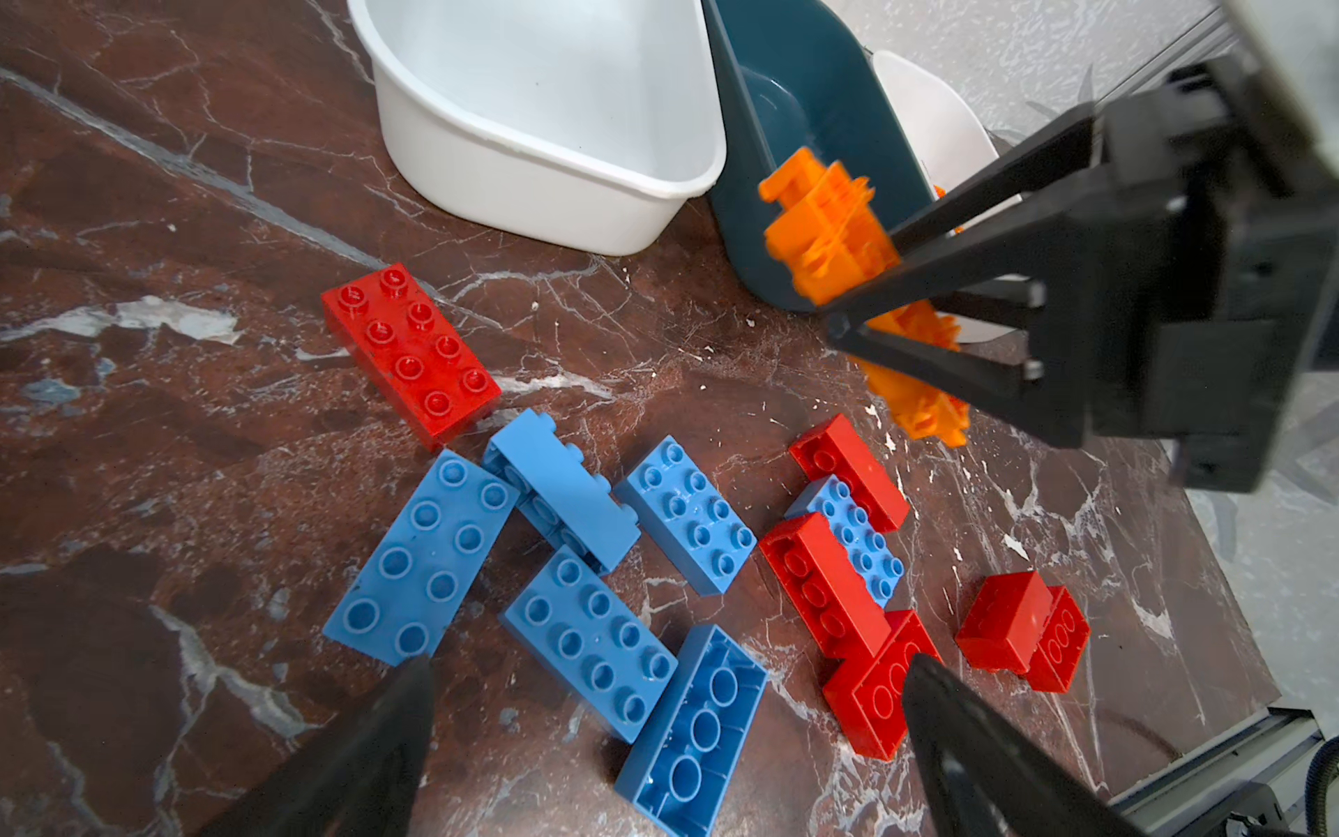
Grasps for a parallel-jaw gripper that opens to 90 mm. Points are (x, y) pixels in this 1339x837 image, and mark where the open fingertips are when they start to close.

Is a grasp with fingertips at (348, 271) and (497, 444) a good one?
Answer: No

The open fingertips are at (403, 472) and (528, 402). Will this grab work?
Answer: No

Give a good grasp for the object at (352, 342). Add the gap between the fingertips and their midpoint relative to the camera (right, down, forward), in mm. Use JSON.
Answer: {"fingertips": [[346, 400], [472, 332]], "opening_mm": 55, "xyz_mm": [-103, -20, 192]}

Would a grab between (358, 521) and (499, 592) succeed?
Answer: Yes

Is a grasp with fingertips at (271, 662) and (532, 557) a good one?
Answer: No

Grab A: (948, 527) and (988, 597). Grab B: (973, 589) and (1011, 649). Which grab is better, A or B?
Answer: B

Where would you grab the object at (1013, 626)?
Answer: [[988, 686], [992, 557]]

